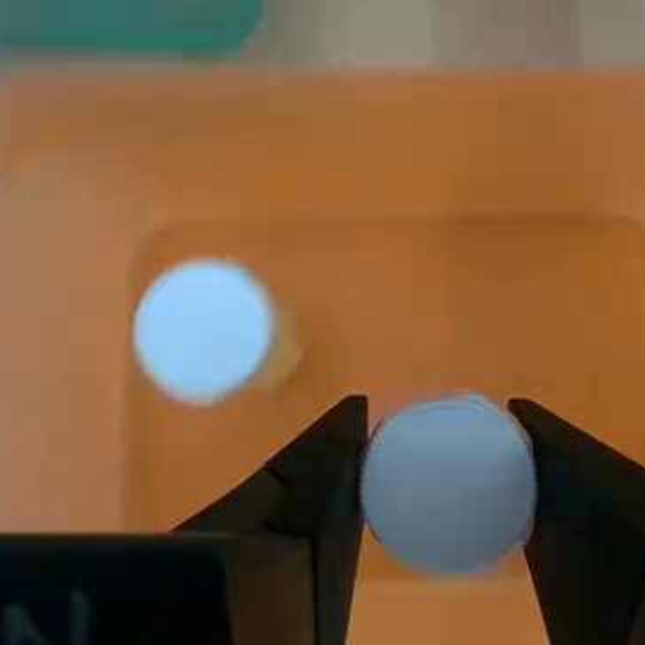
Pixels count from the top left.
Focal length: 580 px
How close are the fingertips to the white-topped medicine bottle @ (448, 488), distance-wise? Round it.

I estimate 1 in.

